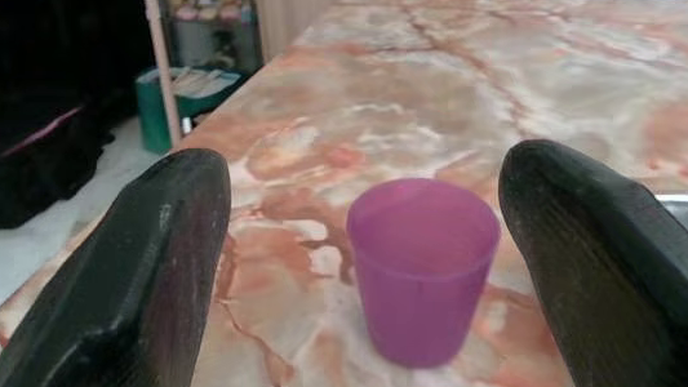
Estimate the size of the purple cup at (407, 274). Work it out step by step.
Actual span ≈ 9.7 cm
Edges: (381, 353), (439, 181)
Span in pixels = sqrt((439 - 381)^2 + (353 - 181)^2) = 182 px
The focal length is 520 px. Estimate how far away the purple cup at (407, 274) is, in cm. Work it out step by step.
Depth = focal length * actual span / span in pixels = 520 * 9.7 / 182 = 27.7 cm
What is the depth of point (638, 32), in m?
0.72
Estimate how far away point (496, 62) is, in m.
0.65
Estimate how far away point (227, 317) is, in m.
0.32
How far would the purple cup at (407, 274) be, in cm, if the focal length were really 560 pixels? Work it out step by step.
Depth = focal length * actual span / span in pixels = 560 * 9.7 / 182 = 29.8 cm
